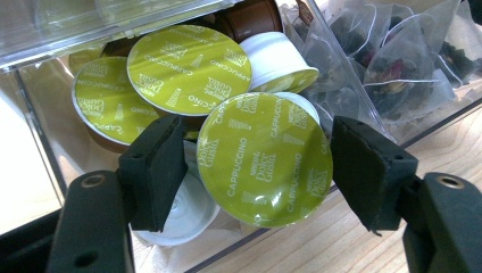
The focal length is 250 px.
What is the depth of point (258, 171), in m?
0.08
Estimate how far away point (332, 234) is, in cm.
16.5
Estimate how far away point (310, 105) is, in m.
0.13
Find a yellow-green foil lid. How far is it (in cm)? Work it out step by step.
Pixel: (265, 162)
Endpoints: (219, 204), (308, 115)
Apparent size = sqrt((308 - 219)^2 + (204 - 115)^2) = 126 px
True size ≈ 4.4 cm
Distance from the camera = focal length * true size / apparent size = 250 * 4.4 / 126 = 8.7 cm
